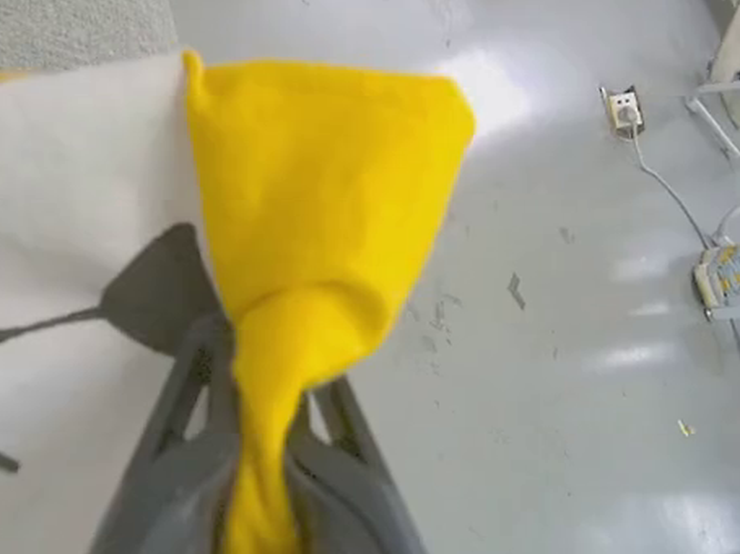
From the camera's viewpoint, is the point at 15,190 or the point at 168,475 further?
the point at 15,190

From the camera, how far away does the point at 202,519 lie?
72 millimetres

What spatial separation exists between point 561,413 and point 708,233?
40.31 inches

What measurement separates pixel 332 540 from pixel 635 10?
2350 millimetres

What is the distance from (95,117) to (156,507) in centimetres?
5.7

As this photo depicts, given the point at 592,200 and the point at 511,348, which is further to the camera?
the point at 592,200

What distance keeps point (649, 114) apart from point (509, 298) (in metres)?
0.955

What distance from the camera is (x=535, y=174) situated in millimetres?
1513

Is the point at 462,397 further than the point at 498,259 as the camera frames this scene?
No

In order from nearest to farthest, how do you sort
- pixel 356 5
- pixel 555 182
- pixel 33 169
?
pixel 33 169, pixel 356 5, pixel 555 182

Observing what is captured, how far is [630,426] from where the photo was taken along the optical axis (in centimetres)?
157.5

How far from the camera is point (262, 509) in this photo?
3.14 inches

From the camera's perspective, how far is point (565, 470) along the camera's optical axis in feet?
4.451

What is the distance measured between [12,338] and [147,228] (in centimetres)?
2.7

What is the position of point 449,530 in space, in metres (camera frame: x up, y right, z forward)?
(-0.329, 0.100, 1.078)

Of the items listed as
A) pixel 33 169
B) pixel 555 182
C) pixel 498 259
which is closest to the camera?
pixel 33 169

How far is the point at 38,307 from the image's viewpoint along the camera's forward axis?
0.358ft

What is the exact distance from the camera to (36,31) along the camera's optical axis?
24.3 cm

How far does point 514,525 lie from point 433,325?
12.32 inches

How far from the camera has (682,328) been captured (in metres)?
1.895

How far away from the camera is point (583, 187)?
1.663 meters

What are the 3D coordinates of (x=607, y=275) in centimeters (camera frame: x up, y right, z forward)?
(0.2, 44.9, 165.6)

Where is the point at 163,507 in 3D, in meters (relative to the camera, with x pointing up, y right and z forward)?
(-0.021, -0.018, 0.071)
